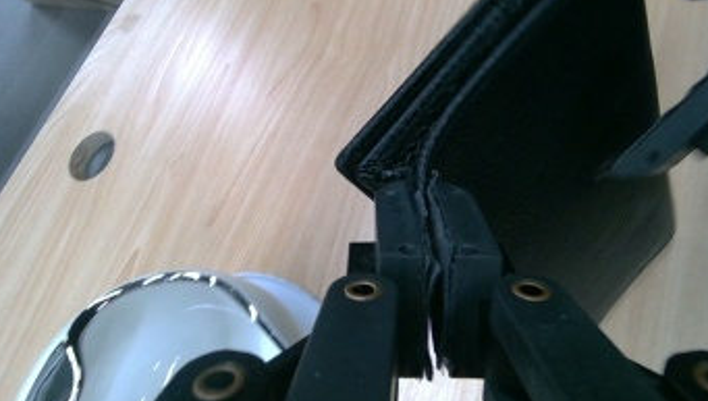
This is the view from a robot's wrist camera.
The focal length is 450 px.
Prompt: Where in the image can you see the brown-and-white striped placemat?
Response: No brown-and-white striped placemat in view, so I can't say.

Prompt: Find the wallet and give the pixel.
Response: column 545, row 121

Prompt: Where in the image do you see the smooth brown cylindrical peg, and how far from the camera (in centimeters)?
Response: The camera can't see the smooth brown cylindrical peg from here.

